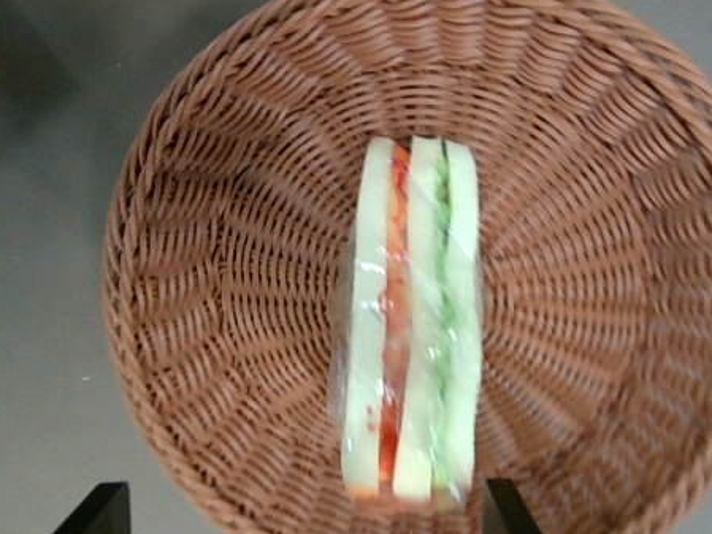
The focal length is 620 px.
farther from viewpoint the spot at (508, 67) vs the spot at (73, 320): the spot at (73, 320)
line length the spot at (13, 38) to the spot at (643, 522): 0.386 m
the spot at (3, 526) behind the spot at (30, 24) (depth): 0.071 m
